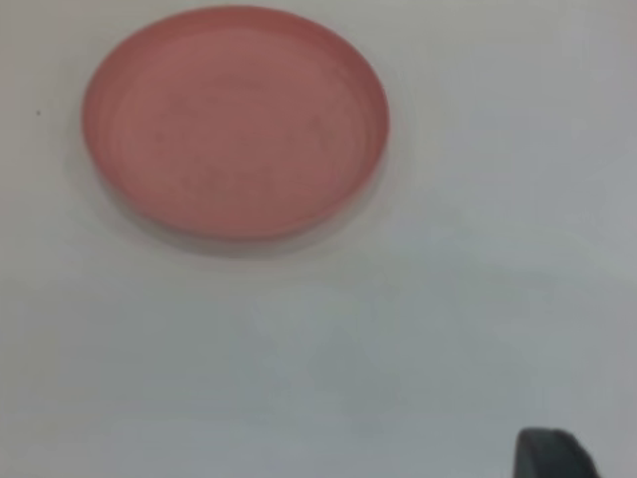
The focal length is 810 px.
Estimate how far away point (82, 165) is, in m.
0.54
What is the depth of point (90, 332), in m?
0.48
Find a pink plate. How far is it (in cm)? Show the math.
Pixel: (234, 121)
Edge pixels: (82, 123), (388, 123)
Apparent size = 388 - 82 = 306 px
Real size ≈ 20.6 cm
Distance = focal length * real size / apparent size = 810 * 20.6 / 306 = 54.5 cm
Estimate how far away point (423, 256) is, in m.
0.52
